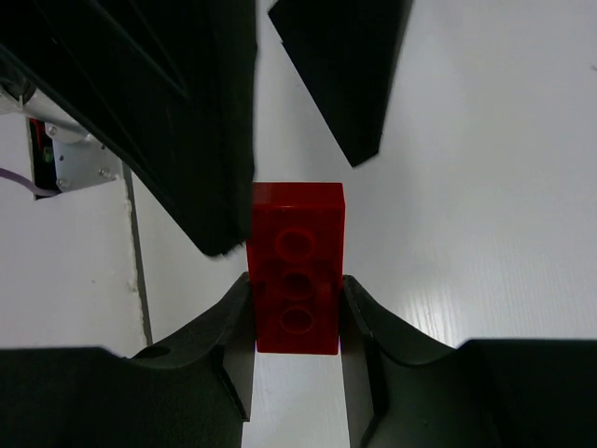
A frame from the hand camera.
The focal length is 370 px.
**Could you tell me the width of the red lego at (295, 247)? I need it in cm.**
3.1 cm

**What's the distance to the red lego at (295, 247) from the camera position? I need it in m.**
0.119 m

